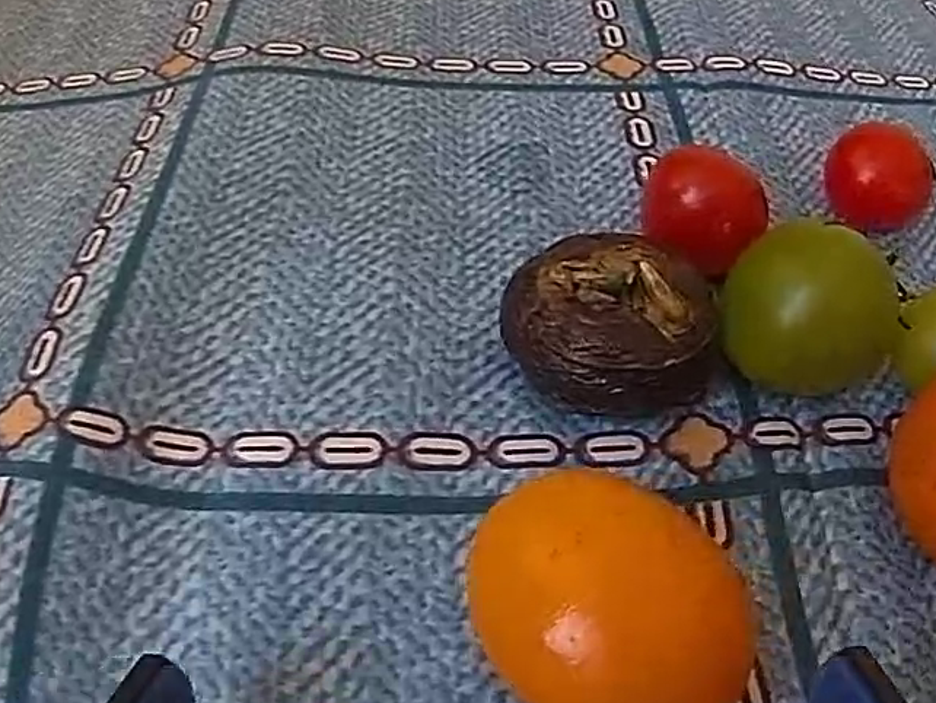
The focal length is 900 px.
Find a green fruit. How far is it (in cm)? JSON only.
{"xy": [806, 295], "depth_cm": 15.1}
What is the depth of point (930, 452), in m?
0.136
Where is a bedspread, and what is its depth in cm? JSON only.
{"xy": [45, 321], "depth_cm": 16.4}
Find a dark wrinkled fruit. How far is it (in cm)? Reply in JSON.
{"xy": [604, 321], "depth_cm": 15.4}
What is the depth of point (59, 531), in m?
0.138
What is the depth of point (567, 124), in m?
0.222
